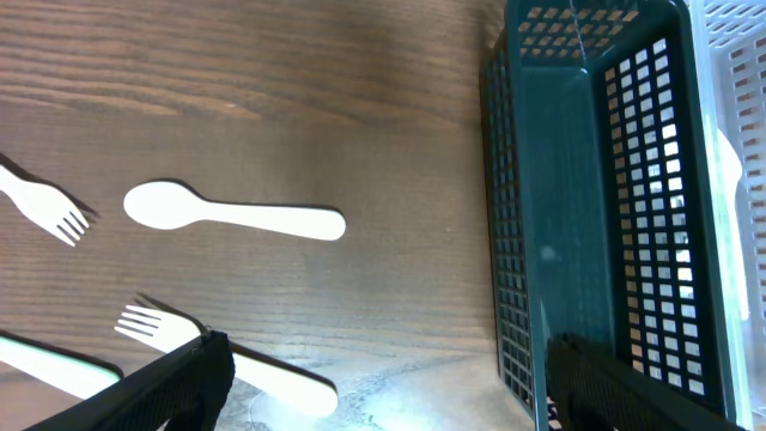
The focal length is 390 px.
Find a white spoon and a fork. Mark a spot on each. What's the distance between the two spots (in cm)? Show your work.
White spoon: at (163, 205), depth ≈ 28.4 cm
Fork: at (43, 204), depth ≈ 27.2 cm
Difference in the image plane ≈ 7.9 cm
Depth difference = 28.4 - 27.2 = 1.2 cm
Straight-line distance = √(difference in the image plane² + depth difference²) = √(7.9² + 1.2²) = 8.0 cm
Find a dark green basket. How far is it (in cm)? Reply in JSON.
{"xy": [605, 259], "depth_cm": 32.2}
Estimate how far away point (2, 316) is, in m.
0.27
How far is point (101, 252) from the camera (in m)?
0.28
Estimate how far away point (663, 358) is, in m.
0.27
